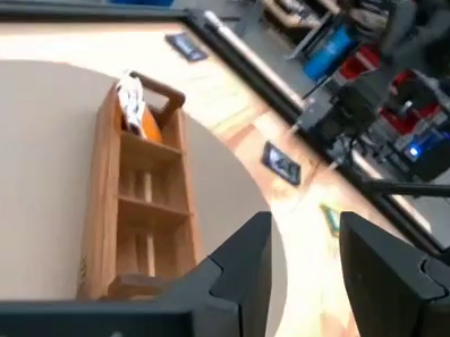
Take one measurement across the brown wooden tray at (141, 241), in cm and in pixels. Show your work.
Actual size ≈ 8.4 cm
Opposite edges: (91, 183), (191, 195)
Size in pixels = sqrt((191 - 91)^2 + (195 - 183)^2) = 101 px
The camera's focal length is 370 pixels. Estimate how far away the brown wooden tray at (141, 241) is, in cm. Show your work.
Depth = focal length * actual size / size in pixels = 370 * 8.4 / 101 = 30.8 cm
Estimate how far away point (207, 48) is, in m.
0.72
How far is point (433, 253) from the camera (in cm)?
75.2
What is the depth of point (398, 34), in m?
0.34
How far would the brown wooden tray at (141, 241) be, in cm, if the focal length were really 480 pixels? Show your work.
Depth = focal length * actual size / size in pixels = 480 * 8.4 / 101 = 39.9 cm
